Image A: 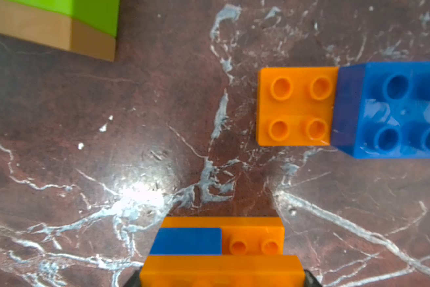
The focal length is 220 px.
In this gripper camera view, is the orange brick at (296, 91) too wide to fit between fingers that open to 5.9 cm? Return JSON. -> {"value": false}
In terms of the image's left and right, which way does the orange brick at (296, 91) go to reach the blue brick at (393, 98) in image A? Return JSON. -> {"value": "right"}
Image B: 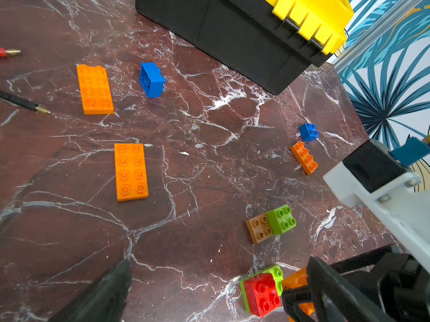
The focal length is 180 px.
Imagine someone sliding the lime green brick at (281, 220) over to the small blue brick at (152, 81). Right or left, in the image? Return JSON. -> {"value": "left"}
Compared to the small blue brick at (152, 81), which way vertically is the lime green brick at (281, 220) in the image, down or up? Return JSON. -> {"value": "down"}
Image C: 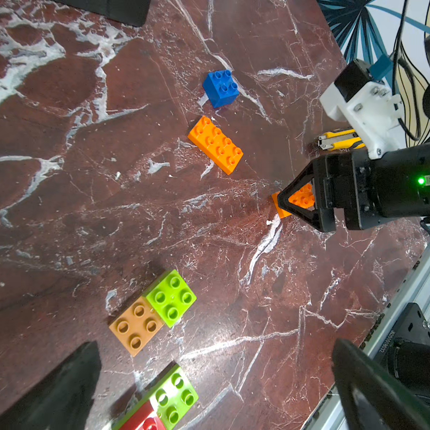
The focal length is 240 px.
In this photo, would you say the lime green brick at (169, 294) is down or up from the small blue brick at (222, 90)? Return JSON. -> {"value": "down"}
